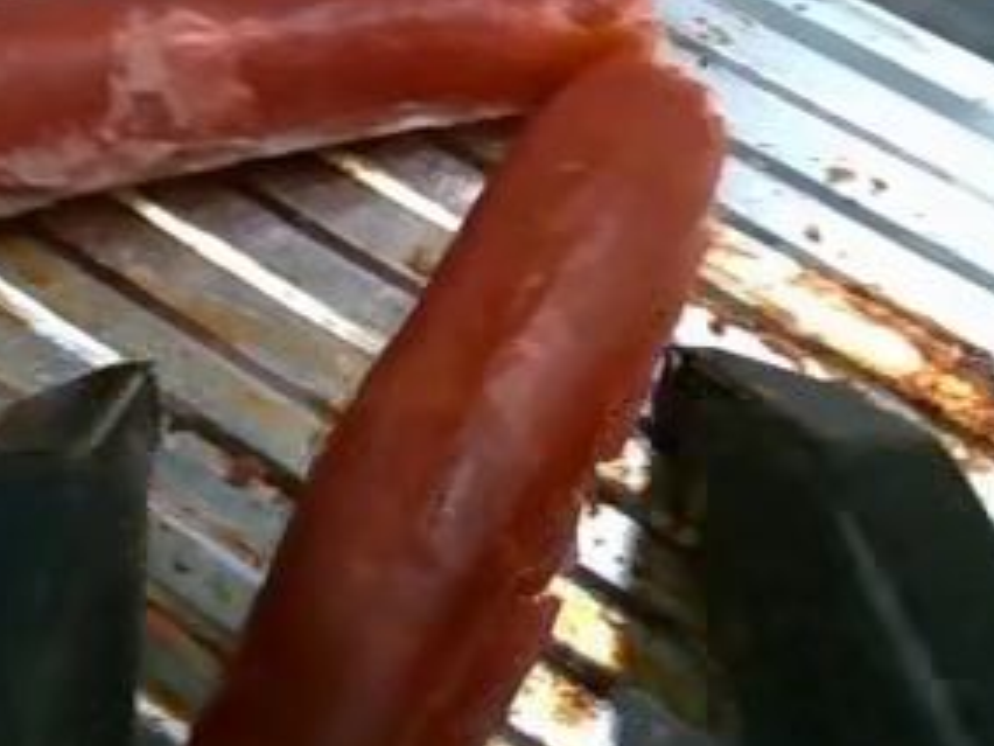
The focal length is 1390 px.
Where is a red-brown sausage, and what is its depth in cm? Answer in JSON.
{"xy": [397, 621], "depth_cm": 8.4}
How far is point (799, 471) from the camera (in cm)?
7.6
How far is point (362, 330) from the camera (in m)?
0.108
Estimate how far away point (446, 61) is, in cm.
10.5
